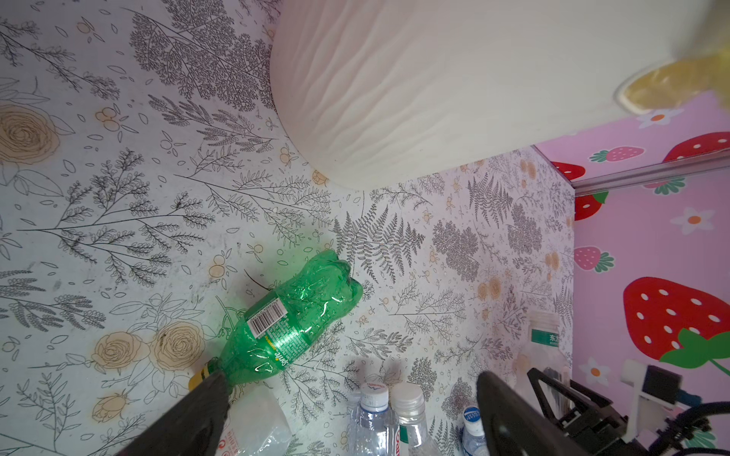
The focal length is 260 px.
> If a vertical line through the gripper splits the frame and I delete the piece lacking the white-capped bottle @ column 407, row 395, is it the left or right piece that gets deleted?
left
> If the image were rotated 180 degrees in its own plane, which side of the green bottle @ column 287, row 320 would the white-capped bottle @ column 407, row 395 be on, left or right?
left
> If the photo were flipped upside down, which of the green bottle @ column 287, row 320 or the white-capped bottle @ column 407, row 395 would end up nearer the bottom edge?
the green bottle
